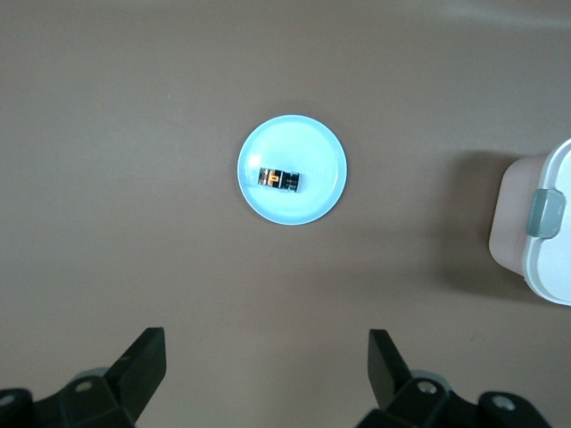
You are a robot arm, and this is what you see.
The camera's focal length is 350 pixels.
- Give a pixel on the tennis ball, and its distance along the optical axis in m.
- The camera can't see the tennis ball from here.
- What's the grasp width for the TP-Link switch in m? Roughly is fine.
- This photo doesn't show any TP-Link switch.
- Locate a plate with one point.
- (x=294, y=207)
